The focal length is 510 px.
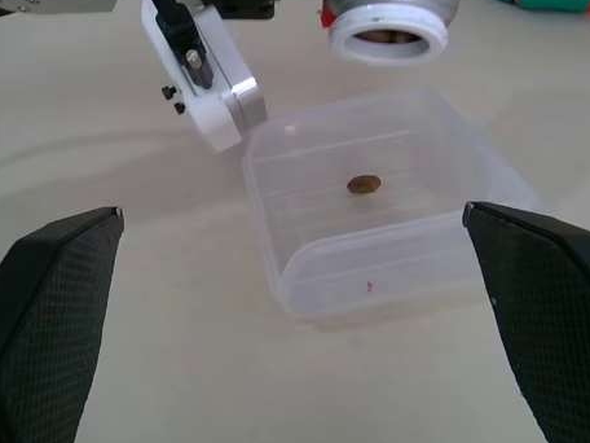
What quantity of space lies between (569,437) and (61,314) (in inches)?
2.86

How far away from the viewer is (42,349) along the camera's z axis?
2.54 inches

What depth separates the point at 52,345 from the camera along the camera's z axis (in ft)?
0.221

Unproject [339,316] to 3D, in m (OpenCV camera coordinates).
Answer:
(0.019, 0.041, 0.230)

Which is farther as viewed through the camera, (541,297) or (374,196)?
(374,196)

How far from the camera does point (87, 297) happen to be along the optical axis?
81mm

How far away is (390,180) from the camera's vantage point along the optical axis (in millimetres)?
290

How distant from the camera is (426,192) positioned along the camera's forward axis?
282 millimetres

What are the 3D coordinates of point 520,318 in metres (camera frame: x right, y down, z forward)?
(0.036, 0.015, 0.087)

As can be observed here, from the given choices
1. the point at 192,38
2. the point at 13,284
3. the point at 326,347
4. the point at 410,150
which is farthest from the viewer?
the point at 410,150

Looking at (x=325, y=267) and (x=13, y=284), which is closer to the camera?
(x=13, y=284)

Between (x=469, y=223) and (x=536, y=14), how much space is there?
440mm

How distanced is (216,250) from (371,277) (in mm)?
87

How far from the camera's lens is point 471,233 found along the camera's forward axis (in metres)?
0.105

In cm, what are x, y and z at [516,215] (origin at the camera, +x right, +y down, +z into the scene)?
(3.8, -0.1, 9.2)

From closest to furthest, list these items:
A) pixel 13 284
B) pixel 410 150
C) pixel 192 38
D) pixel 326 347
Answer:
pixel 13 284 < pixel 192 38 < pixel 326 347 < pixel 410 150

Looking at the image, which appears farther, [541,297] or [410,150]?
[410,150]

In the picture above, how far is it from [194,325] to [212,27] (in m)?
0.129

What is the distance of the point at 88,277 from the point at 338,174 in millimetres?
225

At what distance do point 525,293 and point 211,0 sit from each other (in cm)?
15.8

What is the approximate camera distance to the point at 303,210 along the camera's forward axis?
0.279 m

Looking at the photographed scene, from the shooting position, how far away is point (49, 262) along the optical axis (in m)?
0.069

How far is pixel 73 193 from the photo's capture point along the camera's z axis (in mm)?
310
